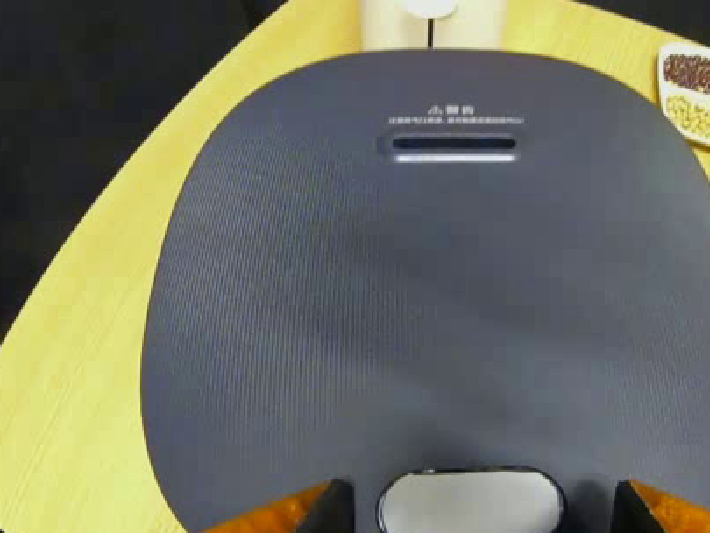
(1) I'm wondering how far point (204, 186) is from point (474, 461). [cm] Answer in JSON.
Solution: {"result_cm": 13.8}
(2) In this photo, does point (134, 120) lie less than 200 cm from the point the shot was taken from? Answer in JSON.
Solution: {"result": true}
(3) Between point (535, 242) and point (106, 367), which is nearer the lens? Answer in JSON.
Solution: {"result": "point (535, 242)"}
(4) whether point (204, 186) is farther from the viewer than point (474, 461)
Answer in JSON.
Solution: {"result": true}
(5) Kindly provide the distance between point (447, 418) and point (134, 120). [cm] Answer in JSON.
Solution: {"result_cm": 84.6}
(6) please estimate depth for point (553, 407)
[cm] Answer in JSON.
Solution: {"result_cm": 14.8}
